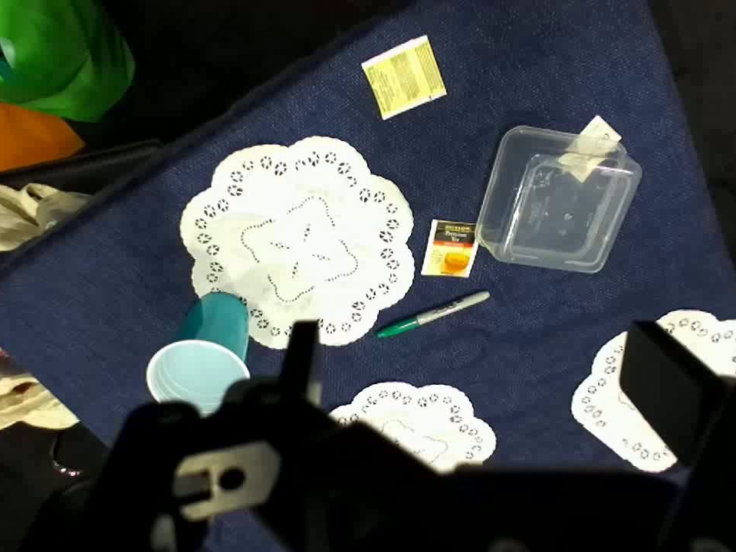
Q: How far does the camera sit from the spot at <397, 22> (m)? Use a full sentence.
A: The spot at <397, 22> sits 0.501 m from the camera.
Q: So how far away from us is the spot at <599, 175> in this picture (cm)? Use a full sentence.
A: The distance from the camera to the spot at <599, 175> is 53.3 cm.
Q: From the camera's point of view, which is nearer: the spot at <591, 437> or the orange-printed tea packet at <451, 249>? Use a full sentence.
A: In the depth comparison of the spot at <591, 437> and the orange-printed tea packet at <451, 249>, the closer one is the orange-printed tea packet at <451, 249>.
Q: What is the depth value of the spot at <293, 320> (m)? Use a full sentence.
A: The depth of the spot at <293, 320> is 0.634 m.
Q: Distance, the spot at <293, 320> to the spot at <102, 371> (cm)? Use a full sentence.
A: A straight line from the spot at <293, 320> to the spot at <102, 371> would be 23.0 cm long.
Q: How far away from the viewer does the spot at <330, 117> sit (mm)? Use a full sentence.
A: Measured from the camera, the spot at <330, 117> is 536 mm away.
